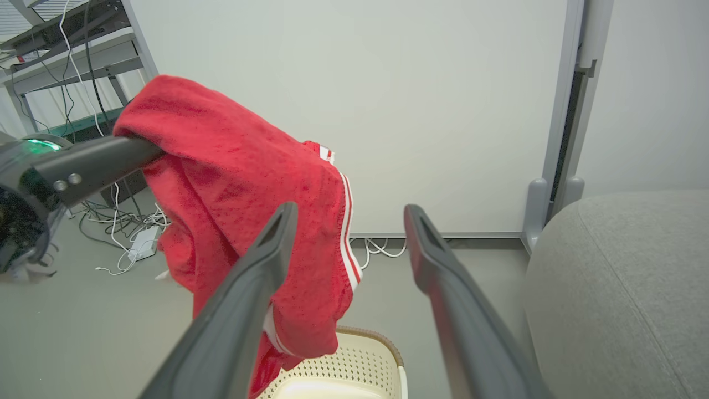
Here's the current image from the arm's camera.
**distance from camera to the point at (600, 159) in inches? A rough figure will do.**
approximately 23 inches

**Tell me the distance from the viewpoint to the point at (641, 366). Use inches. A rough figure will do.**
approximately 8 inches

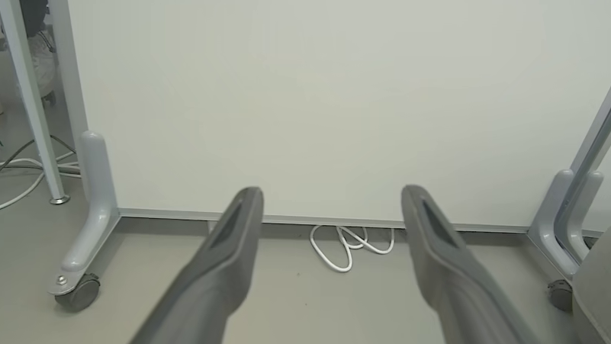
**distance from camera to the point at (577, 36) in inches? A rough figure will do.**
approximately 24 inches

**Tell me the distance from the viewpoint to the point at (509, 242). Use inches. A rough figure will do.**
approximately 35 inches

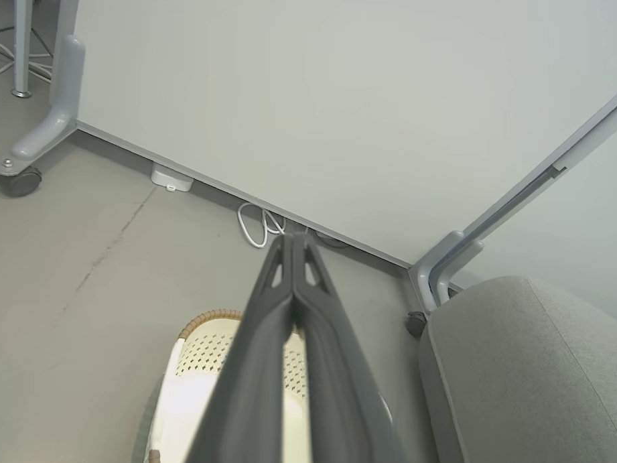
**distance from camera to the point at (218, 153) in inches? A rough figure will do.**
approximately 28 inches

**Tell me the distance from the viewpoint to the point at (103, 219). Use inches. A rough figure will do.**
approximately 24 inches

